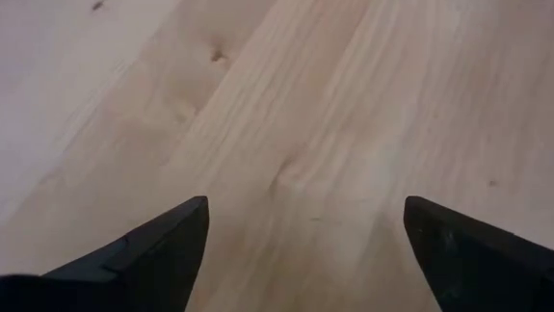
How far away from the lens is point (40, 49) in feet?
0.507

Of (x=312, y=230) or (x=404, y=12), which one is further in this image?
(x=404, y=12)

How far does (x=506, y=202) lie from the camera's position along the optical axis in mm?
124

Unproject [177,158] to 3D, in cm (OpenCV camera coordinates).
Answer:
(-4.2, 0.1, 13.4)

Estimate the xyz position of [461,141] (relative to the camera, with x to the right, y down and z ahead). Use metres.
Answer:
(0.080, -0.006, 0.133)

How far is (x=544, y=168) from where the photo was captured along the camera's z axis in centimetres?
12.8

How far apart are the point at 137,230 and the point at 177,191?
5.2 cm

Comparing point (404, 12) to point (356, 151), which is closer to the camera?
point (356, 151)

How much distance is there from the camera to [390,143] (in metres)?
0.133

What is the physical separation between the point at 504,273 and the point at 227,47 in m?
0.137

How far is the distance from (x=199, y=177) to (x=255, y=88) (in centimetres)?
4.8

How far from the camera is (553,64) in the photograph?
0.472 feet

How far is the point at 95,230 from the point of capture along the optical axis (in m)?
0.125

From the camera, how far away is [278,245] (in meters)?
0.121

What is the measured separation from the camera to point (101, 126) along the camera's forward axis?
0.458ft

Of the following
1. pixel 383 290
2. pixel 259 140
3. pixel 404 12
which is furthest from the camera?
pixel 404 12

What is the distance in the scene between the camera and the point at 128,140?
0.137 metres

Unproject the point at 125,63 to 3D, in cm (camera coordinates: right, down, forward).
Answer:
(-7.3, -4.5, 15.0)

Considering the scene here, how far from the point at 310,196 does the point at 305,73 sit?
58mm

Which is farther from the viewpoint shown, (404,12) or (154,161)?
(404,12)

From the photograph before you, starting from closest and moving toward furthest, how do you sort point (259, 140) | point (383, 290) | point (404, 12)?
1. point (383, 290)
2. point (259, 140)
3. point (404, 12)

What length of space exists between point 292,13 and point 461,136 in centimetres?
9.9

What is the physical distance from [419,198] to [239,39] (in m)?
0.109
